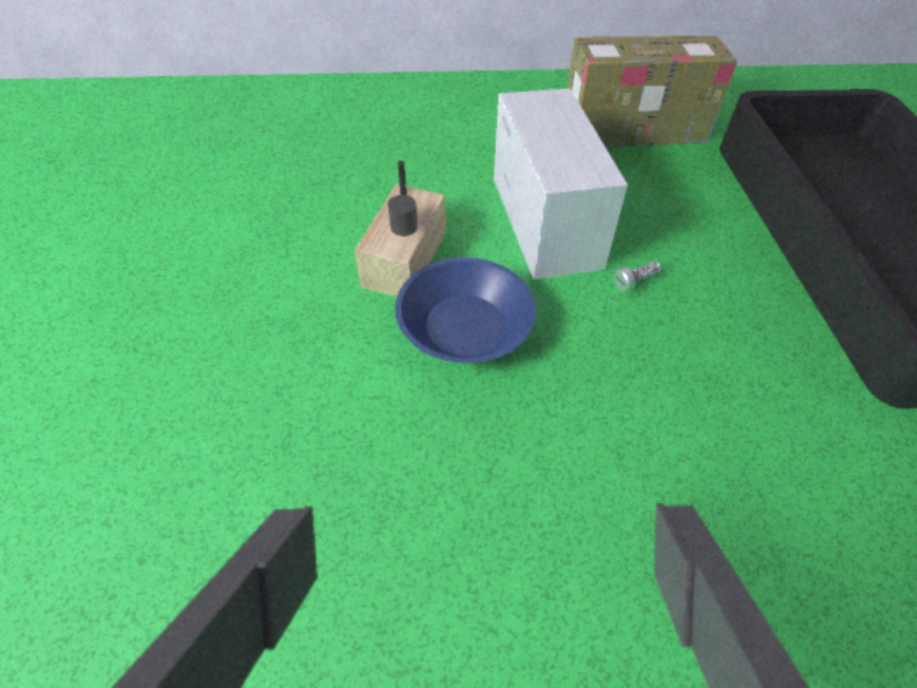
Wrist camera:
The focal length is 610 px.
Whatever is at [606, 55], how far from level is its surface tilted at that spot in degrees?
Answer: Roughly 1°.
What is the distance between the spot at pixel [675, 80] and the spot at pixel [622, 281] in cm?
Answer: Roughly 18.3 centimetres.
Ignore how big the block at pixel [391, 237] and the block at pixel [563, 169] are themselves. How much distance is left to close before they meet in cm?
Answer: Roughly 4.7 centimetres.
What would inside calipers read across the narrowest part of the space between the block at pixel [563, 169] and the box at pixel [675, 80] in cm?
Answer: Roughly 3.6 centimetres.
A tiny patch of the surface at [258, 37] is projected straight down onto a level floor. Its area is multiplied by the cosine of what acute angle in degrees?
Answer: Roughly 90°.
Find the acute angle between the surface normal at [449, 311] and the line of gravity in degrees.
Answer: Roughly 0°.
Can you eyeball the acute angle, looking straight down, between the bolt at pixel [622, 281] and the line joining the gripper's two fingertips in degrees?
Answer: Roughly 31°.
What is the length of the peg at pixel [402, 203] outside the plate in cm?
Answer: Roughly 1.8 centimetres.
